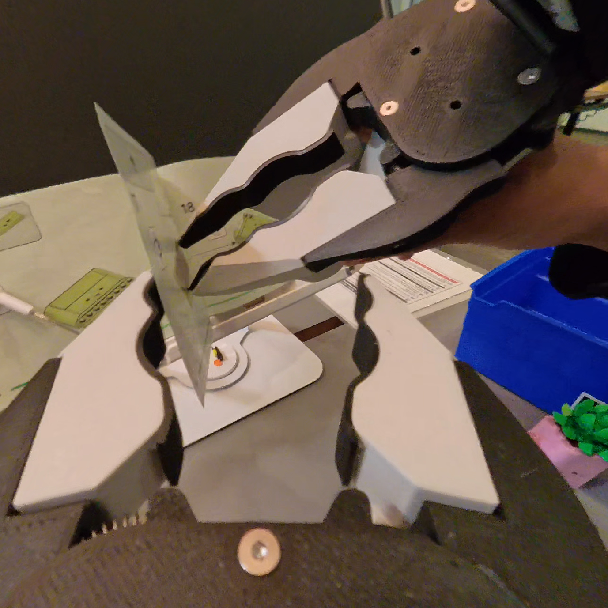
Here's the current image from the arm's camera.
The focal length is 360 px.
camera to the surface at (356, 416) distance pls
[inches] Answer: 3.0 inches or so.
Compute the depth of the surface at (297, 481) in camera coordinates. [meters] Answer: Approximately 0.304 meters.
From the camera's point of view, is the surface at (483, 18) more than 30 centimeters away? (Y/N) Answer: N.
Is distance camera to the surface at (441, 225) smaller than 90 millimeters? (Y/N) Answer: N.
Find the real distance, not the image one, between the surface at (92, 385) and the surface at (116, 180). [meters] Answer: Around 0.169 meters.
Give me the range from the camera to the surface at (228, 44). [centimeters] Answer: Close to 24.3 centimeters.
